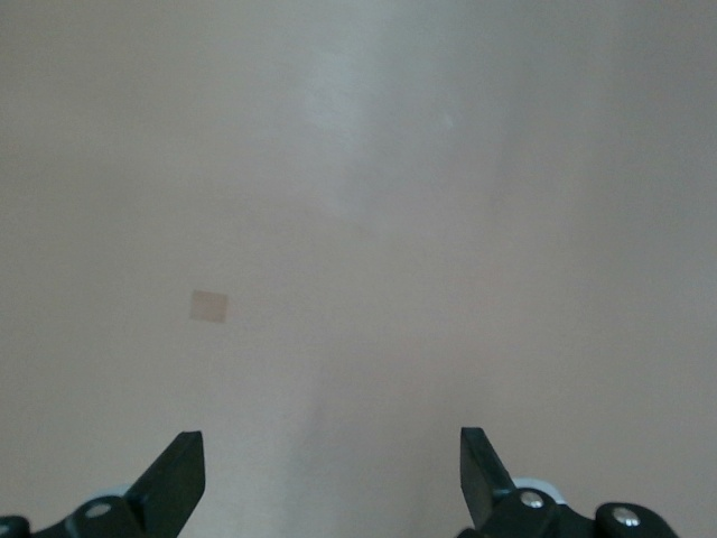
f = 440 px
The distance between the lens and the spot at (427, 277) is 350 mm.
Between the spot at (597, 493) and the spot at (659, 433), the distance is 71 mm.
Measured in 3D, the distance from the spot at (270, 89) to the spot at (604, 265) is 306 mm.
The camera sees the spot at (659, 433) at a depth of 351 mm.
